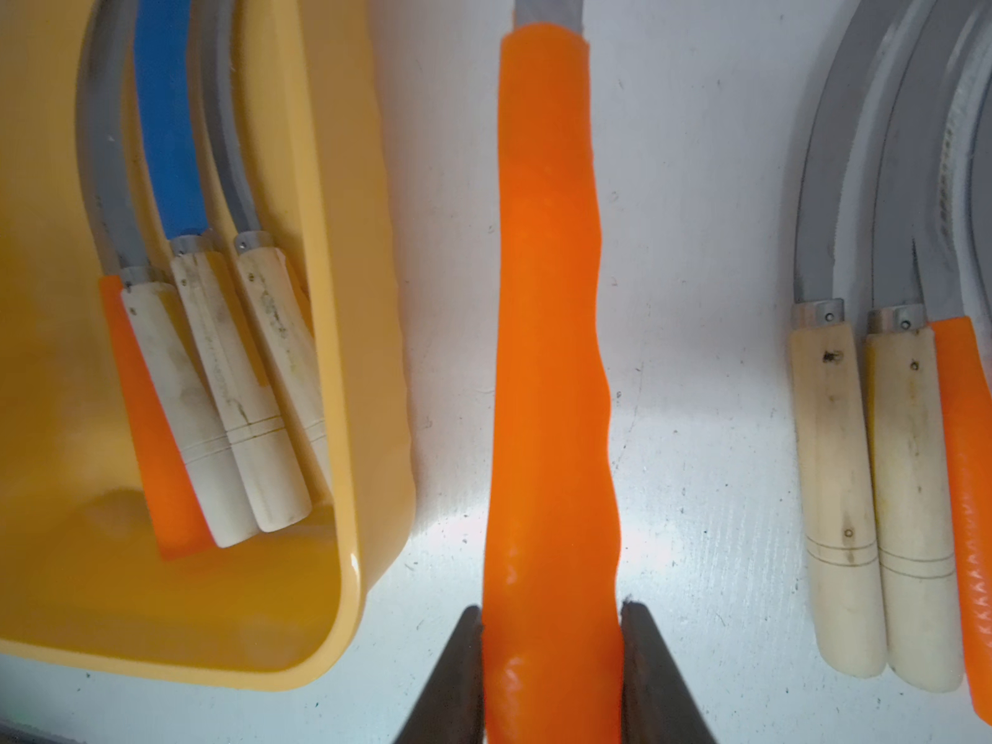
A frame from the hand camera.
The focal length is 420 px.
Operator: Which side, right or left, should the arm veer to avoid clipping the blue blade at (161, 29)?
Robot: right
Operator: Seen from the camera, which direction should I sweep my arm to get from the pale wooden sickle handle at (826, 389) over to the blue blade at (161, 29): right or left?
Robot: left
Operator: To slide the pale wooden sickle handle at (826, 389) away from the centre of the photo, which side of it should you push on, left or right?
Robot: left
